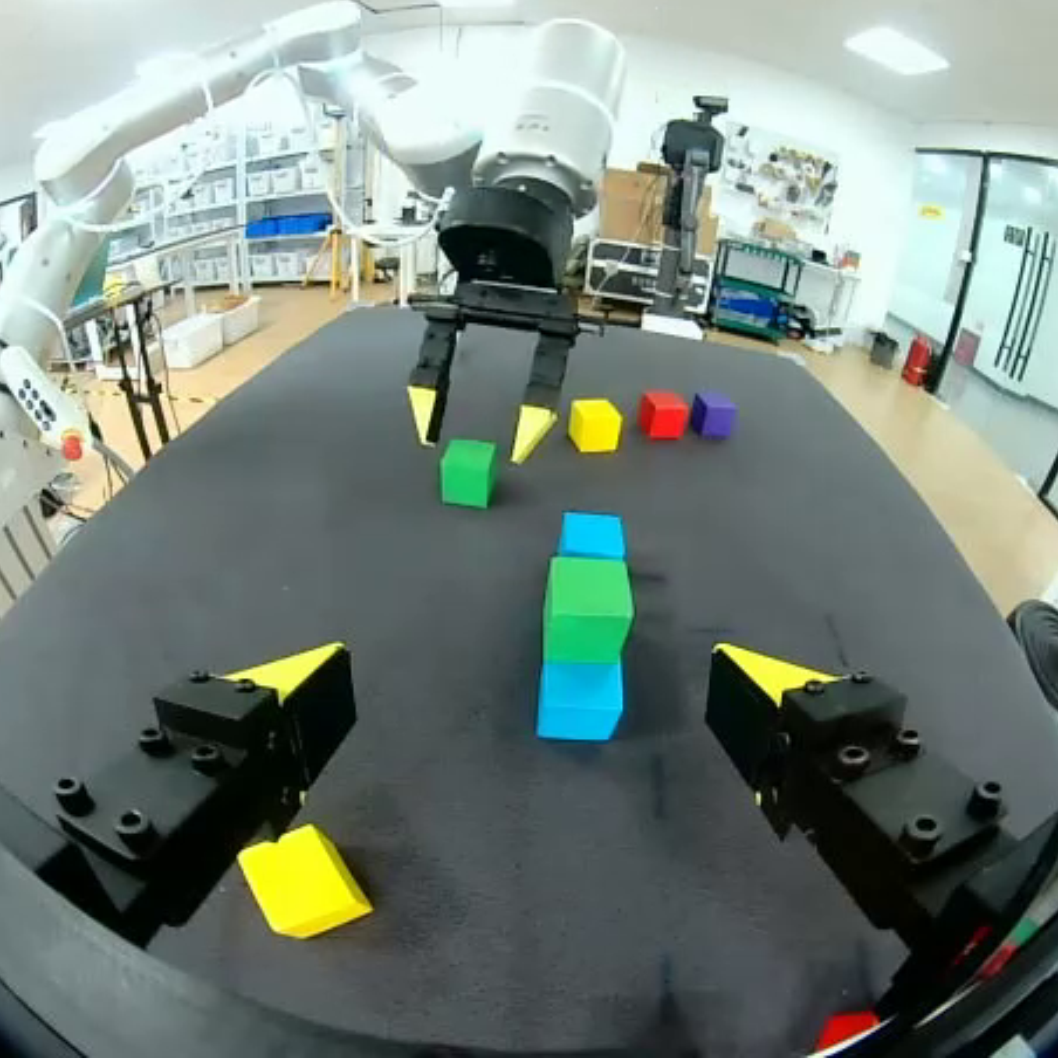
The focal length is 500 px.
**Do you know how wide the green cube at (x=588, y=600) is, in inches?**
1.2 in.

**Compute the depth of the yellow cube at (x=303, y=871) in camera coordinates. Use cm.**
9.8 cm.

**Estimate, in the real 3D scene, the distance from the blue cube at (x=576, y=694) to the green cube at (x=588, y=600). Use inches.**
1.5 in.

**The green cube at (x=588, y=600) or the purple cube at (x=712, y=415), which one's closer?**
The green cube.

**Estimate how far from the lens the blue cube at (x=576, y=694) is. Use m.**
0.173 m.

